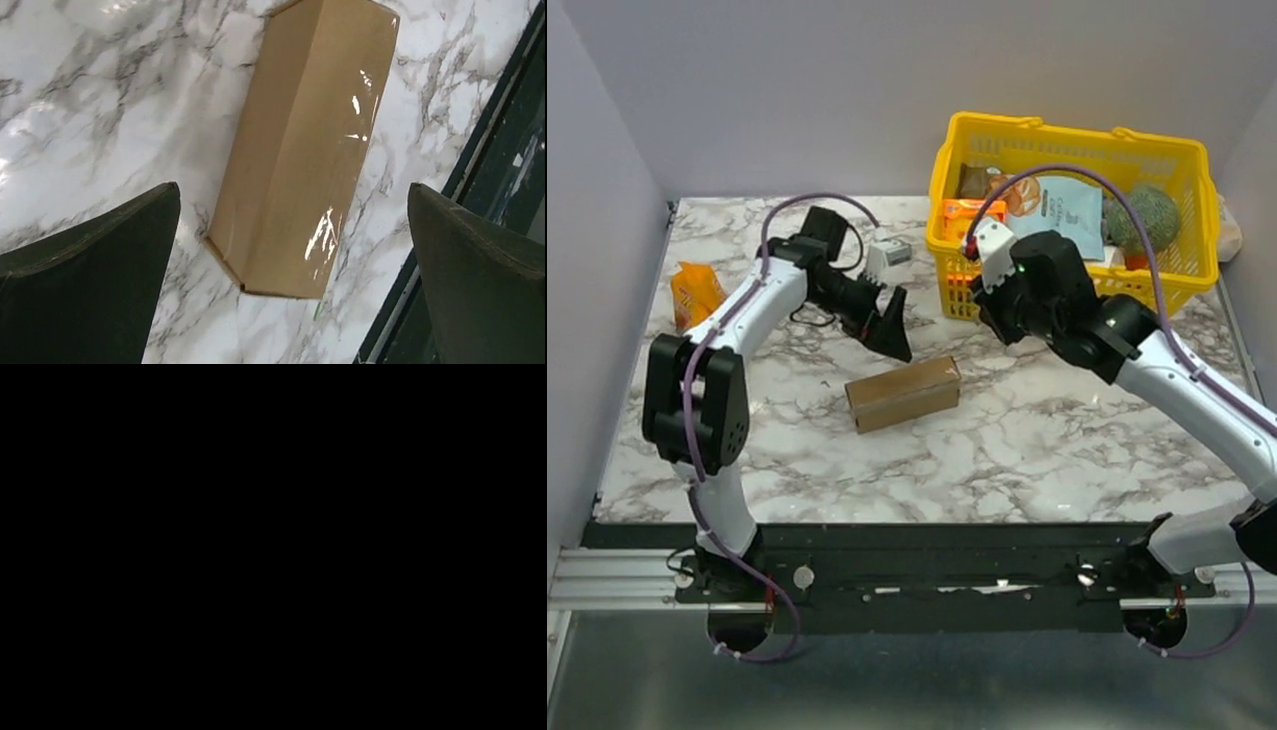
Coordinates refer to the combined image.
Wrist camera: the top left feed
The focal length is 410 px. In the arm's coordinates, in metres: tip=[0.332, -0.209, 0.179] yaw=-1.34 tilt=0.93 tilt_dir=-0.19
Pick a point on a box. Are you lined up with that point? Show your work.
Box: at (306, 148)
Spot straight below the gripper: (190, 157)
Error right in the image ≈ 0.044 m
Error up in the image ≈ 0.010 m
Image right, in the arm's axes = (cos(yaw), sin(yaw)) = (cos(-1.34), sin(-1.34)) = (0.229, -0.973)
Image up, in the arm's axes = (-sin(yaw), cos(yaw)) = (0.973, 0.229)
Move = error right * image right + error up * image up = 0.044 * (0.229, -0.973) + 0.010 * (0.973, 0.229) = (0.020, -0.041) m
Goal = tip + move = (0.332, -0.209) + (0.020, -0.041) = (0.352, -0.250) m
Length of the move = sqrt(0.020^2 + (-0.041)^2) = 0.046 m
Lined up (within 0.02 m)? 0.046 >= 0.02, so no
